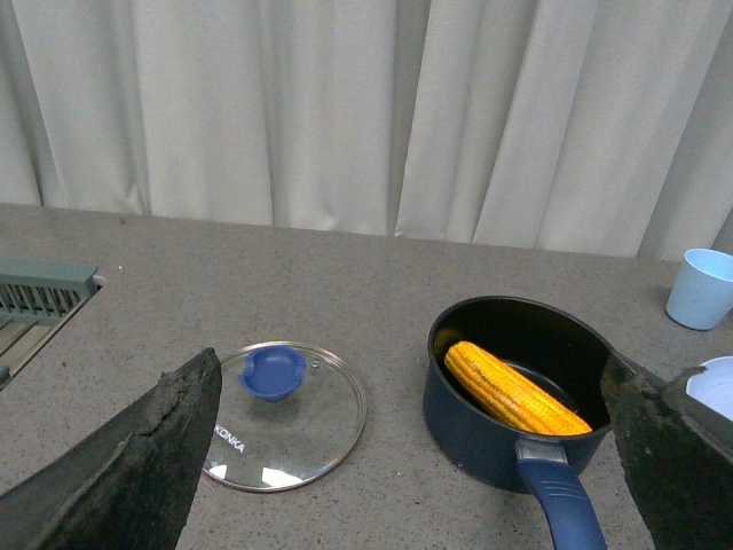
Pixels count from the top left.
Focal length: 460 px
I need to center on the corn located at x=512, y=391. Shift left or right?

right

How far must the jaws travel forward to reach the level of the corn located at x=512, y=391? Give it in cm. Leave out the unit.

20.8

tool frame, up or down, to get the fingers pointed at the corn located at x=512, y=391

down

